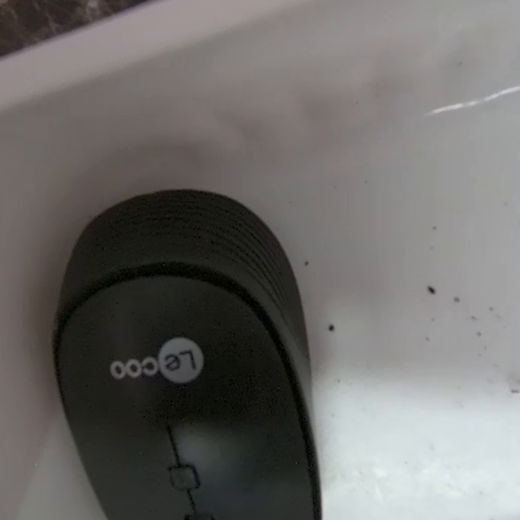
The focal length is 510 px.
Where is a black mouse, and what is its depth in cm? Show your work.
Pixel: (181, 362)
Edge pixels: (63, 403), (309, 380)
Size in the image = √((309 − 63)² + (403 − 380)²) = 247 px
Physical size ≈ 5.3 cm
Distance = focal length × physical size ÷ size in the image = 510 × 5.3 ÷ 247 = 10.9 cm
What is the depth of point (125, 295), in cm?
10.4
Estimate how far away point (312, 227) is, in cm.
12.6
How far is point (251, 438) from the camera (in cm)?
11.1
